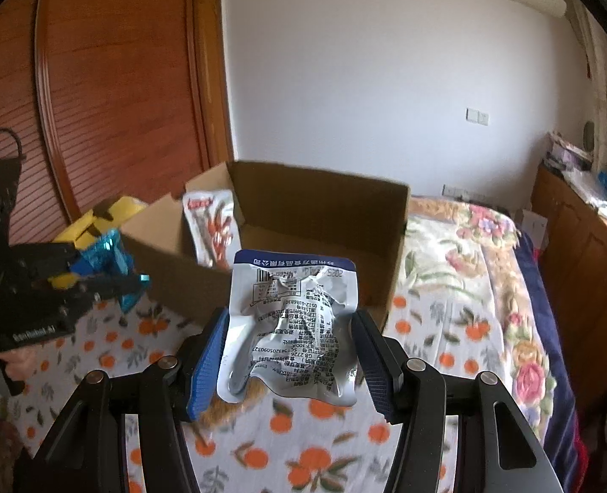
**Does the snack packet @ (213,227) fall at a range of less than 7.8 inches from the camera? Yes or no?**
no

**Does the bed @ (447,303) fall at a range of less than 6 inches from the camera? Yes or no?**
no

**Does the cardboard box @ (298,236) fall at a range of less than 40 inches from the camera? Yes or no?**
yes

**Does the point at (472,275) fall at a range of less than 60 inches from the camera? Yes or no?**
yes

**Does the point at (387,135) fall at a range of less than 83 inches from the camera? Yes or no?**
yes

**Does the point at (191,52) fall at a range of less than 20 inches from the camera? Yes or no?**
no

